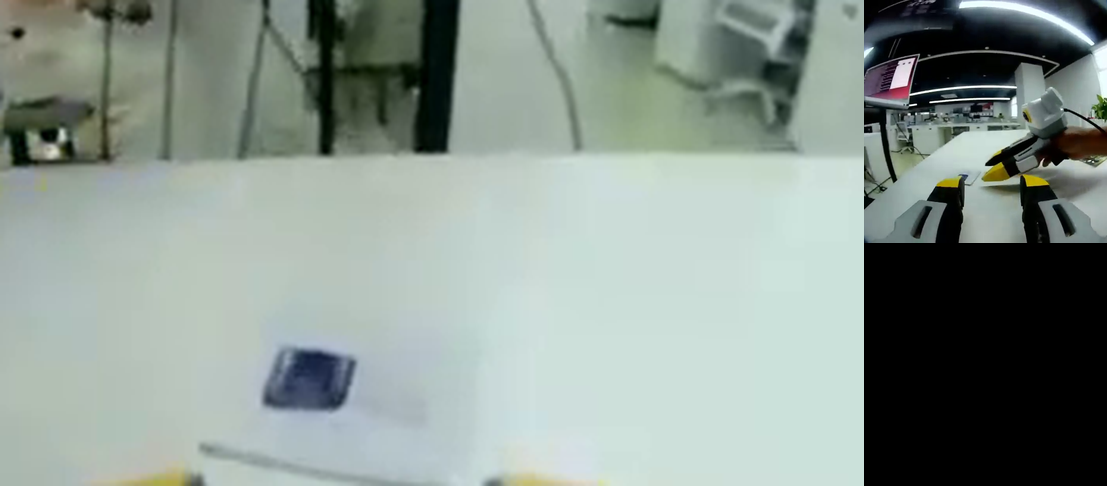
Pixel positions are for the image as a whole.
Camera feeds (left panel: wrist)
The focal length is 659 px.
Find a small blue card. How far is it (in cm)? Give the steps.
Pixel: (314, 381)
Edge pixels: (267, 377), (352, 377)
Apparent span = 352 - 267 = 85 px
Real span: about 2.3 cm
Depth = focal length * real span / apparent span = 659 * 2.3 / 85 = 17.8 cm
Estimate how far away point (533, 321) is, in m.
0.201
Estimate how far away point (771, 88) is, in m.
2.680
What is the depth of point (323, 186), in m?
0.281
